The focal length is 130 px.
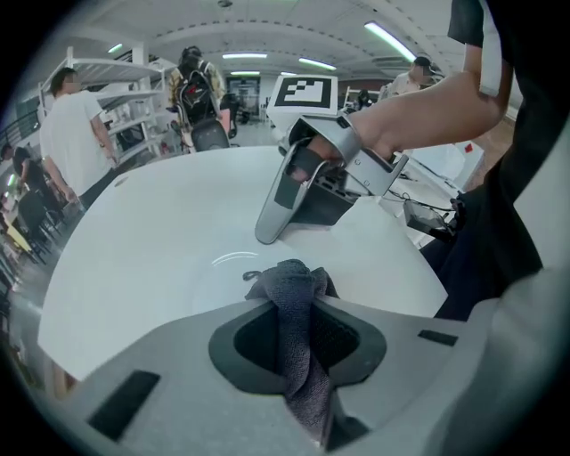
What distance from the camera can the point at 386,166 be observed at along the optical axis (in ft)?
0.39

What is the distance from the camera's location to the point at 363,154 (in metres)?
0.12

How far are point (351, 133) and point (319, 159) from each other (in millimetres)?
40

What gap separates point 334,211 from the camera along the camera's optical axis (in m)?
0.16

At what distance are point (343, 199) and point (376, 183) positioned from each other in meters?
0.04

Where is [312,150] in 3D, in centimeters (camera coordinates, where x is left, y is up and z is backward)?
(-2.1, 7.2, -11.4)

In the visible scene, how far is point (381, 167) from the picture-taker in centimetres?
11.9

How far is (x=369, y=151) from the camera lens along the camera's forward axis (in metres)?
0.12

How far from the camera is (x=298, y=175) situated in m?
0.12

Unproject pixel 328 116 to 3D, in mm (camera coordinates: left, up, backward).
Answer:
(-36, 103, -101)

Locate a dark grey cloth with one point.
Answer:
[288, 277]

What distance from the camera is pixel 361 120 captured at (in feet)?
0.34

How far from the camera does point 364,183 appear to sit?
0.12 m
